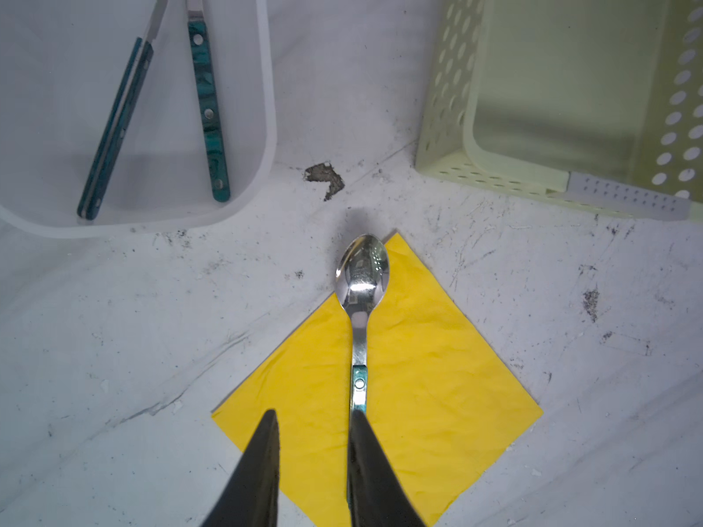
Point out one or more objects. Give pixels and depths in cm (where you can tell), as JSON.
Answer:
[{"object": "tub", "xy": [263, 150]}, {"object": "on-edge utensil", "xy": [117, 123], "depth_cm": 17.4}, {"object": "flat utensil", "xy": [207, 110], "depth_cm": 19.7}]

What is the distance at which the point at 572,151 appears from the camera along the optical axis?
0.889ft

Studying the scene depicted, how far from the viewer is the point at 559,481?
296 millimetres

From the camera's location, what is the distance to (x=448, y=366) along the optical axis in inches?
10.35

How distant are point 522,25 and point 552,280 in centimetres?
19.6

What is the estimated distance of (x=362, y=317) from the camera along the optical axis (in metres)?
0.24

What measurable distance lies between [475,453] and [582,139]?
0.26 meters

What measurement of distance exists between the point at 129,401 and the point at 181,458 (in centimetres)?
5.9

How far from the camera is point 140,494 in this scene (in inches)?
8.60

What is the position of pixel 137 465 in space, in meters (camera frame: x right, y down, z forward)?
(-0.169, 0.149, 0.216)

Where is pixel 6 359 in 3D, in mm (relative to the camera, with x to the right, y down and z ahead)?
(-257, 67, 191)

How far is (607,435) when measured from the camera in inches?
11.93

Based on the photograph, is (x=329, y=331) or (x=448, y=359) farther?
(x=448, y=359)

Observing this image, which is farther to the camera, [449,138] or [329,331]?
[329,331]

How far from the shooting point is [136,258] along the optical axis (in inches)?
8.09

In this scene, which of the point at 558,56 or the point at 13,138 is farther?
the point at 558,56

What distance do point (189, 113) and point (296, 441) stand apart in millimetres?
253

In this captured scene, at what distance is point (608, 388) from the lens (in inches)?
11.79
